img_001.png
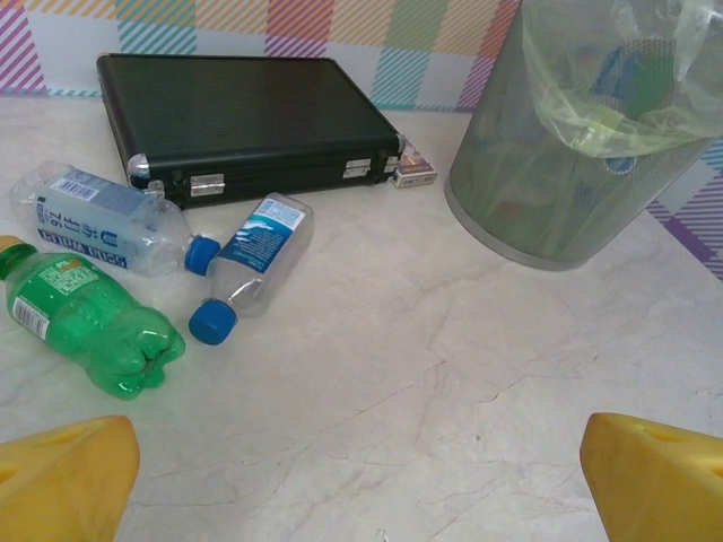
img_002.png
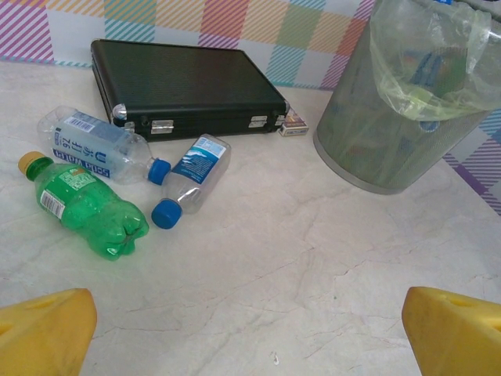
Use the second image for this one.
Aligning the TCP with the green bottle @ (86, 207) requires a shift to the left.
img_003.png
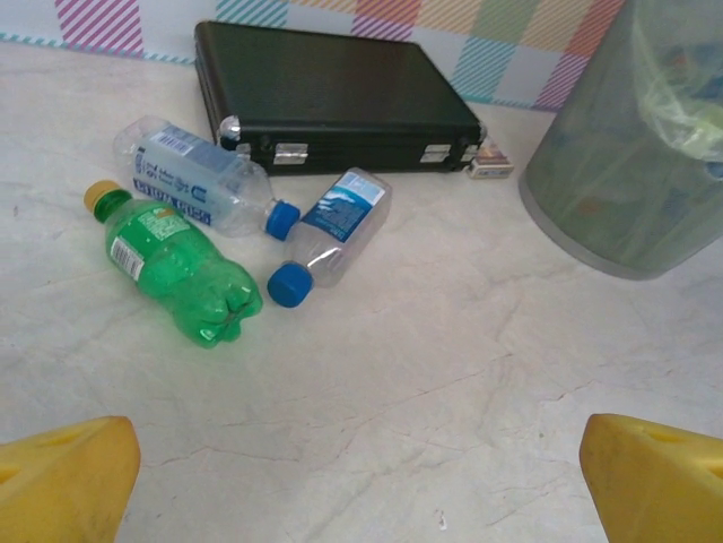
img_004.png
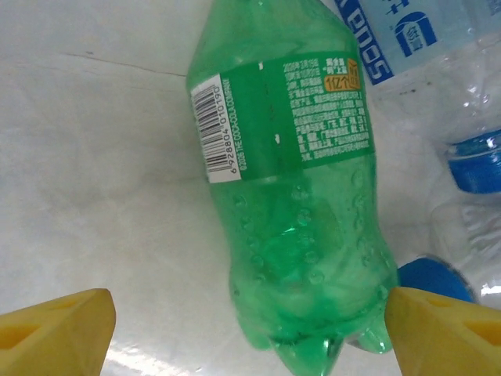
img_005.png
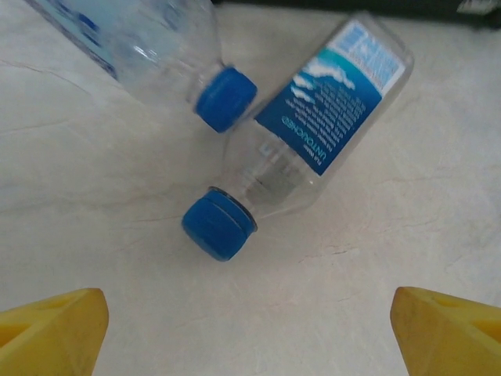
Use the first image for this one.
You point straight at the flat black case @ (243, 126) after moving 114 millimeters left and 9 millimeters up.
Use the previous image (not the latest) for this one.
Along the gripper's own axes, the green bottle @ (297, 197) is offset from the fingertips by 14 millimeters right, 31 millimeters up and 12 millimeters forward.
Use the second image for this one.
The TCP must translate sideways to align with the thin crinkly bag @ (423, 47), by 216 millimeters right.
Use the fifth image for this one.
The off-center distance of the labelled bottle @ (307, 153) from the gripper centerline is 26 millimeters right.
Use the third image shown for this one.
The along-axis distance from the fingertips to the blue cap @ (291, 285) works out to 224 millimeters.
